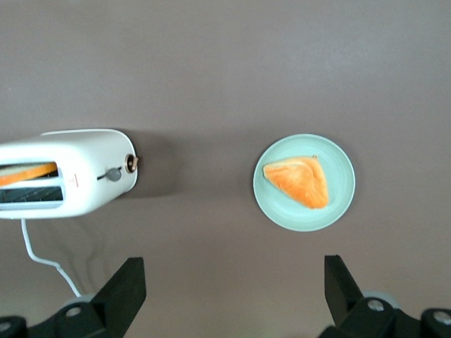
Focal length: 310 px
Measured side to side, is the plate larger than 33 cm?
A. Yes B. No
B.
